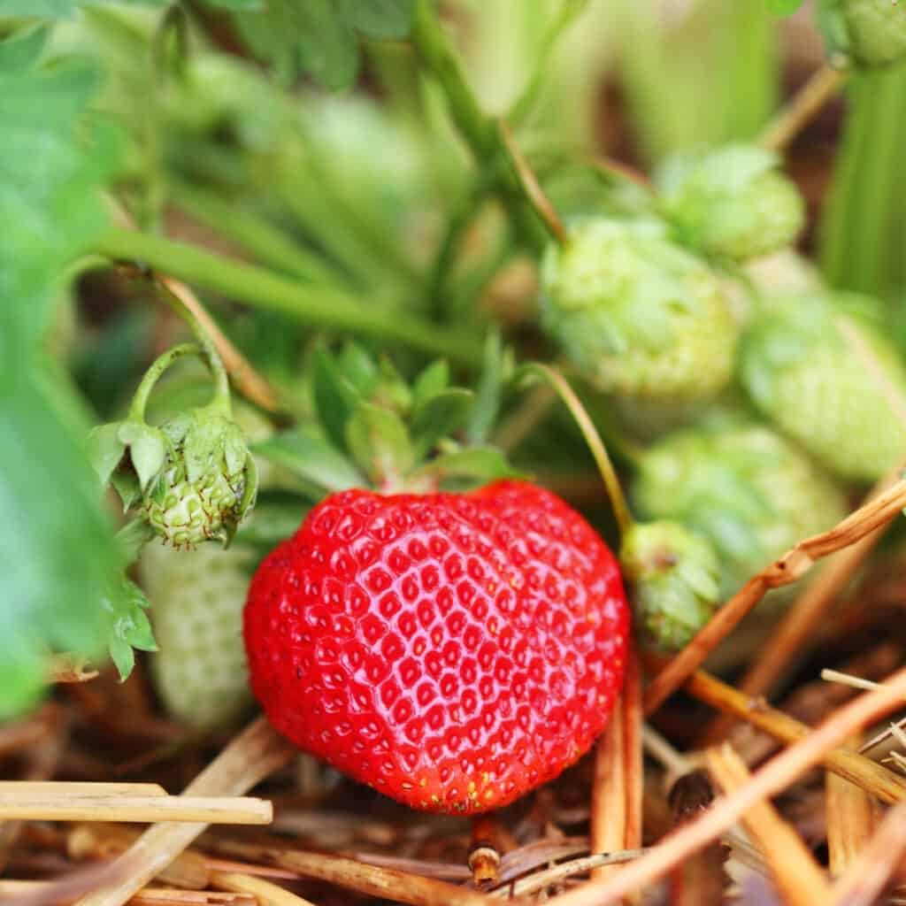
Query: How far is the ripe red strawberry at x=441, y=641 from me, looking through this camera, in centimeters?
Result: around 15.0 cm
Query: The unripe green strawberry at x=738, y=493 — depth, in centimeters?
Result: around 18.5 cm
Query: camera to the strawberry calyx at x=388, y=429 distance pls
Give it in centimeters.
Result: around 16.4 cm
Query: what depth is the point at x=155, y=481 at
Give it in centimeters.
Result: around 14.7 cm
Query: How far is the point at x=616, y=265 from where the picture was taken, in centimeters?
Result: around 17.5 cm
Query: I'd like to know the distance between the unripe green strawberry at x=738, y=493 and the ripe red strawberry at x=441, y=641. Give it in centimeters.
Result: around 4.9 cm
